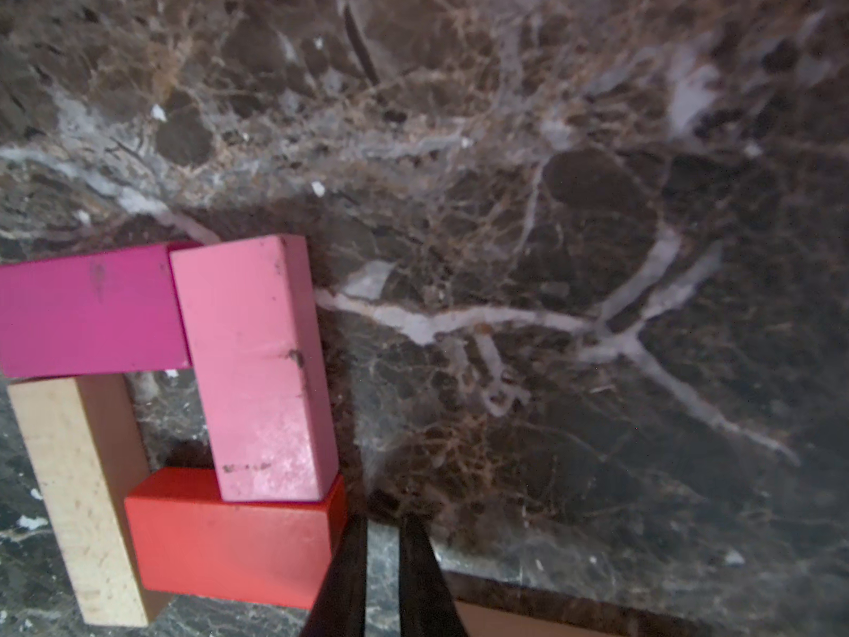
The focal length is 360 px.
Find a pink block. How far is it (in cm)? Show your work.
Location: (255, 370)
Opposite edges: (236, 241), (277, 501)
Apparent span = sqrt((277 - 236)**2 + (501 - 241)**2) = 263 px
True span ~ 6.0 cm
Distance from the camera = focal length * true span / apparent span = 360 * 6.0 / 263 = 8.2 cm
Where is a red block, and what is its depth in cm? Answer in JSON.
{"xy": [228, 541], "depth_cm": 9.5}
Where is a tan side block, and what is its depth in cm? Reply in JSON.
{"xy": [79, 497], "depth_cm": 10.4}
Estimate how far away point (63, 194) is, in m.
0.102
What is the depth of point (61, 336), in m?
0.093
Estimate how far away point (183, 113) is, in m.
0.091
